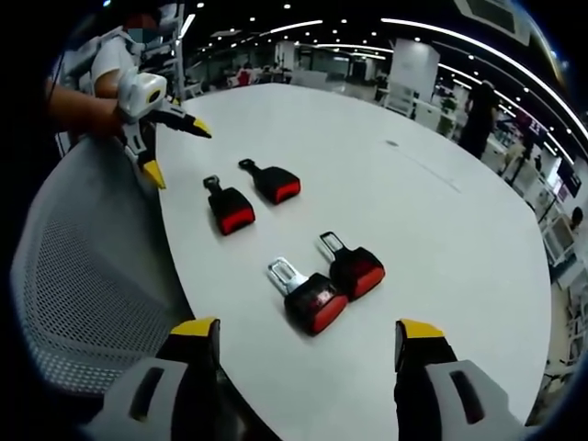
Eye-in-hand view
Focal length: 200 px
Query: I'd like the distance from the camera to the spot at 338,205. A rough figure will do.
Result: Approx. 0.30 metres
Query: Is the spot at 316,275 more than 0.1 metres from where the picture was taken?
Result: Yes
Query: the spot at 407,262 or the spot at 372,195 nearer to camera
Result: The spot at 407,262
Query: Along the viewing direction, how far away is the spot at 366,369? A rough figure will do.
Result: Approx. 0.15 metres
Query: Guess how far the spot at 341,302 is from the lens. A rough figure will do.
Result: Approx. 0.18 metres
